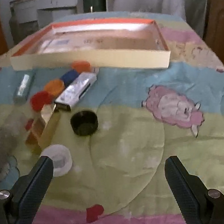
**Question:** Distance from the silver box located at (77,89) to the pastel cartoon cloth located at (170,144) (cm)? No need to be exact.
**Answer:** 14

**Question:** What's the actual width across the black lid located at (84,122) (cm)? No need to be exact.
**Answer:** 3

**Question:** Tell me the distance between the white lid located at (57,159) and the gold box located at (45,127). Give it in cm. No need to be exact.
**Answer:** 4

